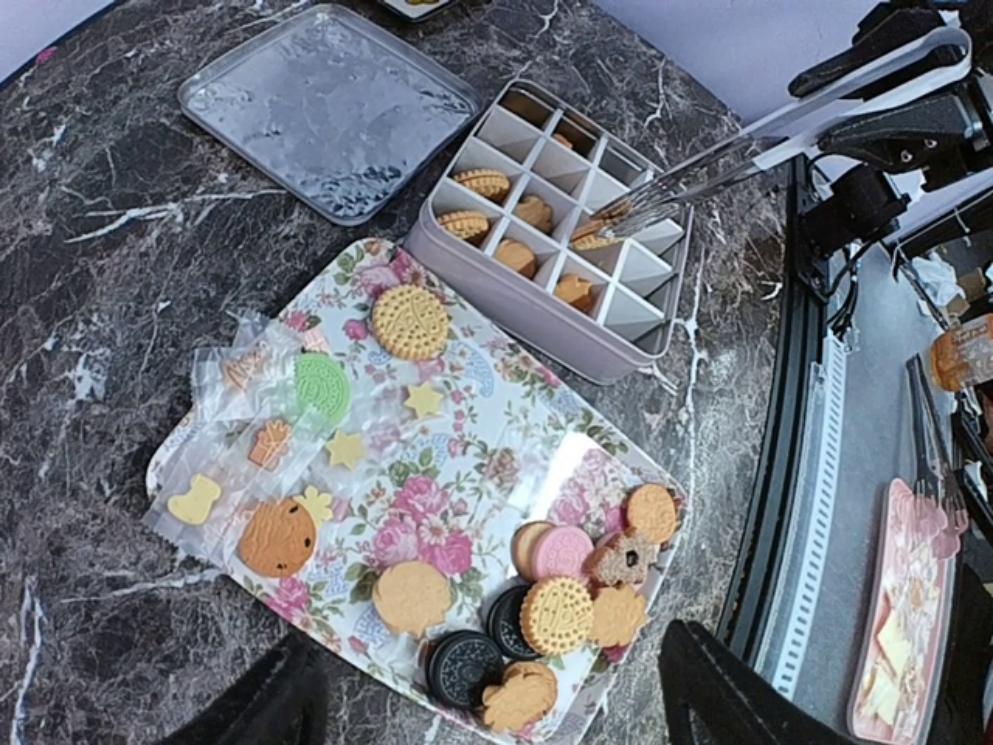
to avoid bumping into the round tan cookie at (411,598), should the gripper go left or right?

right

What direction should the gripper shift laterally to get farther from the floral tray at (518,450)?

left

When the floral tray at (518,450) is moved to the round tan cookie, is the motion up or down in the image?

down

